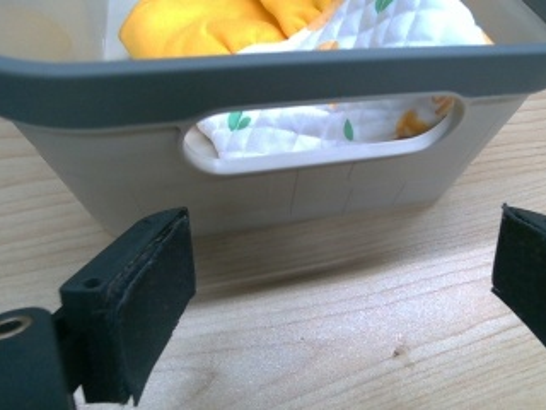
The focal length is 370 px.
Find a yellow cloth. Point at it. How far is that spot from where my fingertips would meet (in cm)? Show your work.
Where the fingertips would meet: pixel (337, 229), depth: about 11.4 cm
Yellow cloth: pixel (171, 28), depth: about 18.3 cm
Ahead = object depth - fingertip depth = 18.3 - 11.4 = 6.9 cm
Right of the fingertips: about -7.6 cm
Down from the fingertips: about -9.5 cm
Distance = sqrt(ahead^2 + right^2 + down^2) = sqrt(6.9^2 + (-7.6)^2 + (-9.5)^2) = 14.0 cm
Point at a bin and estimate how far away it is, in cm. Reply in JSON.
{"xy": [104, 110], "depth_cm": 8.3}
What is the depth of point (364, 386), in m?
0.133
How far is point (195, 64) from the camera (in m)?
0.082
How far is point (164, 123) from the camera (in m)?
0.091
